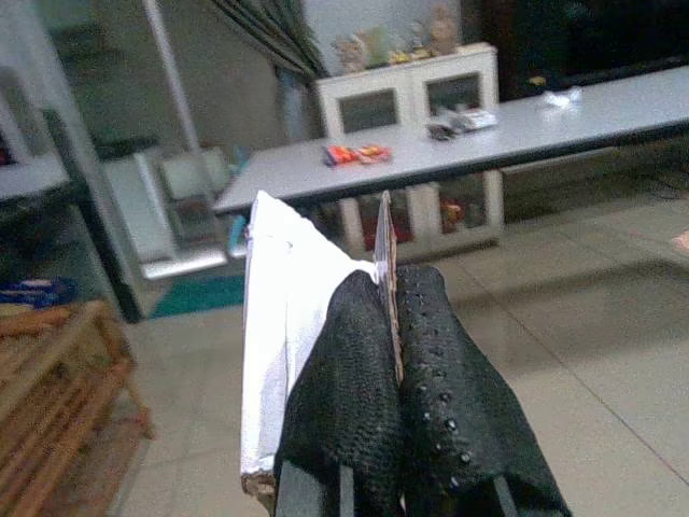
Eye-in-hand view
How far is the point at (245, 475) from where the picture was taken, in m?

approx. 0.082m

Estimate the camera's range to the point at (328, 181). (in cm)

approx. 84.5cm

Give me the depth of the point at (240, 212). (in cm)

approx. 81.1cm

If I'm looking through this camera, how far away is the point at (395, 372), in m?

approx. 0.063m

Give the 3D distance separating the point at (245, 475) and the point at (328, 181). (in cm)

approx. 78.6cm

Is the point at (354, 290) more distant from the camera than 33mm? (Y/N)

Y

